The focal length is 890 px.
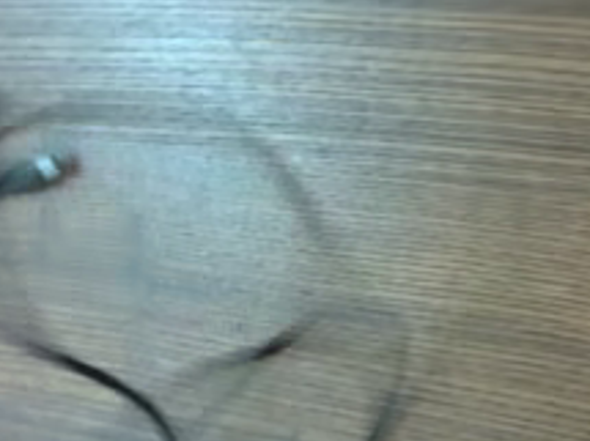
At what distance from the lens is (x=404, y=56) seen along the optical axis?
275 millimetres

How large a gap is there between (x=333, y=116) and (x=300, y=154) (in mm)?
17

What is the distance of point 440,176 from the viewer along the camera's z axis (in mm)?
272

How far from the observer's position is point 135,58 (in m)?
0.316

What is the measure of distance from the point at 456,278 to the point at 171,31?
0.418ft

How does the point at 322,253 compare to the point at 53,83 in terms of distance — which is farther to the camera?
the point at 53,83

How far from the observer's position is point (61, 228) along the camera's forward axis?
1.092 feet

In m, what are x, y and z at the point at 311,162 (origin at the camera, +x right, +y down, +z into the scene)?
(0.006, -0.019, 0.291)

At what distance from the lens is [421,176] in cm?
27.5

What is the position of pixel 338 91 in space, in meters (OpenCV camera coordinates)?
(0.015, -0.041, 0.285)

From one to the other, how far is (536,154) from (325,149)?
6.8cm

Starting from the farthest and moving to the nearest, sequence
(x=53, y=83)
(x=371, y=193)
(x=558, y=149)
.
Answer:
(x=53, y=83) → (x=371, y=193) → (x=558, y=149)

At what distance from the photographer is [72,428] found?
1.103 ft

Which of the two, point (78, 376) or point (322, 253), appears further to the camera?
point (78, 376)

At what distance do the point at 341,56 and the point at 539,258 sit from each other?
0.294 ft

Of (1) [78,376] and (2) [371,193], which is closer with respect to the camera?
(2) [371,193]

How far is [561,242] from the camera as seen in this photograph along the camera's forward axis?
258 millimetres

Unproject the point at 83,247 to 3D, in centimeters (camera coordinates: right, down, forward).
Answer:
(-7.2, 0.9, 32.9)

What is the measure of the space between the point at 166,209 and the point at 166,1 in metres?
0.070

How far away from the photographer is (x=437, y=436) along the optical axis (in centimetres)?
27.8

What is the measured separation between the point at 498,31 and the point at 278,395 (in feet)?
0.452

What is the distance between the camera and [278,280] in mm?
298

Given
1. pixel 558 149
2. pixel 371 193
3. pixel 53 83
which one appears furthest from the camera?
pixel 53 83
